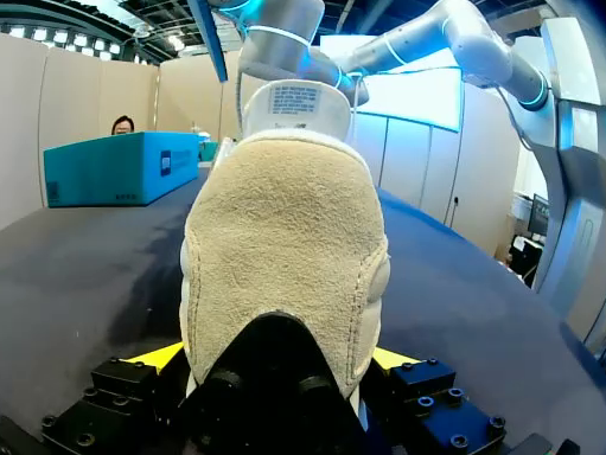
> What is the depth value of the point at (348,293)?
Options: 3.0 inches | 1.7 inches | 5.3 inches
3.0 inches
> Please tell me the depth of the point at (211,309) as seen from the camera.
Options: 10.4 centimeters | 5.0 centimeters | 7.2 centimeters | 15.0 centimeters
7.2 centimeters
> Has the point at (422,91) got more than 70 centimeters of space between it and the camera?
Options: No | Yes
Yes
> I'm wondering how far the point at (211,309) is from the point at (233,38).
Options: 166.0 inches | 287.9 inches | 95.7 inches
166.0 inches
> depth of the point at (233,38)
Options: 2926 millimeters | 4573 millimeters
2926 millimeters
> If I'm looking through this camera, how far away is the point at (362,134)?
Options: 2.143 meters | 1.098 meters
2.143 meters
